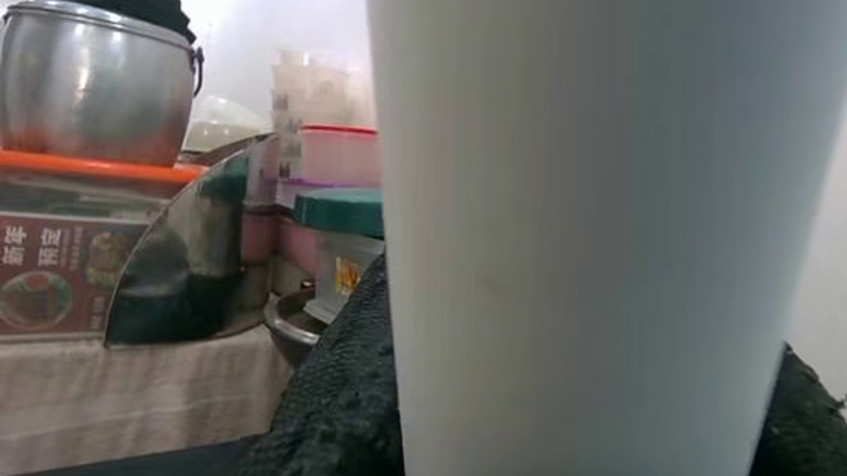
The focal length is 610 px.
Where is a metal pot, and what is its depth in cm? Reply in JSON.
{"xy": [95, 80], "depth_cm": 97.4}
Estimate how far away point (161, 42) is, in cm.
104.6
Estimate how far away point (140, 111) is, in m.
1.025
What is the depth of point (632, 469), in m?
0.061
